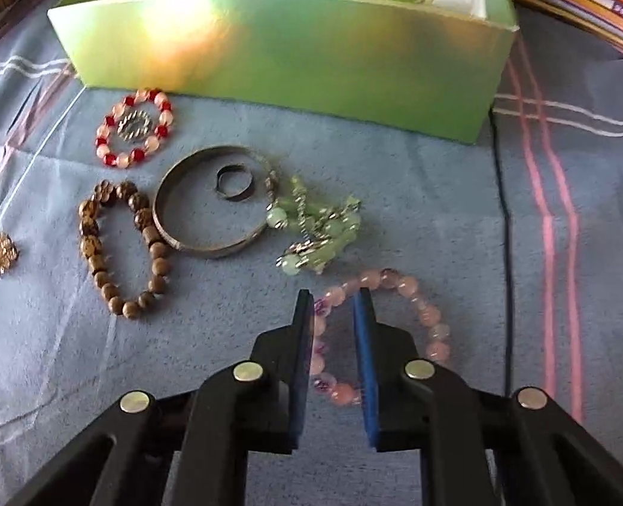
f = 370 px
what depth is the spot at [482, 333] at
approx. 13.3 cm
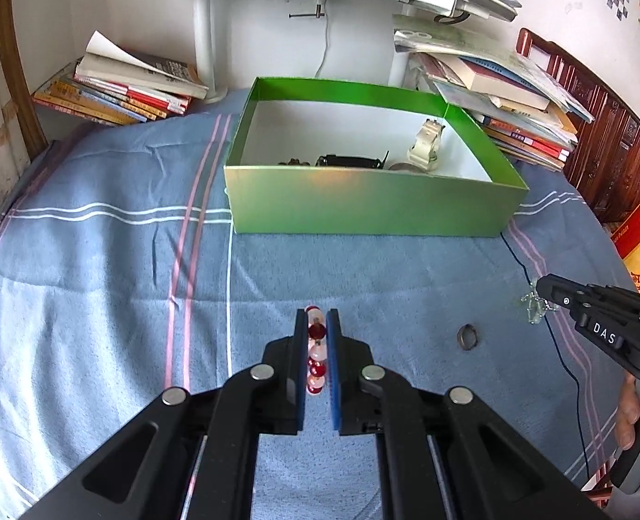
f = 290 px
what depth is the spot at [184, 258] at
approx. 22.2 cm
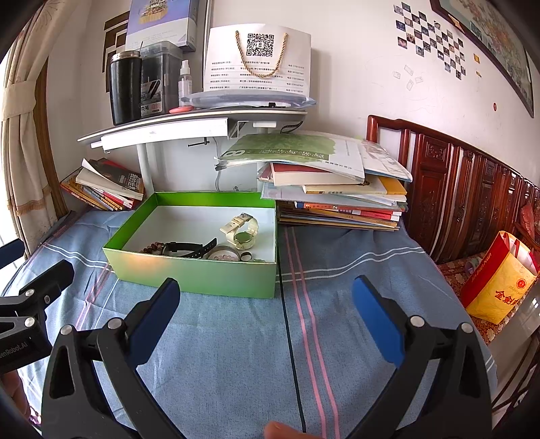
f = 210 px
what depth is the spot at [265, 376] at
approx. 18.4 cm
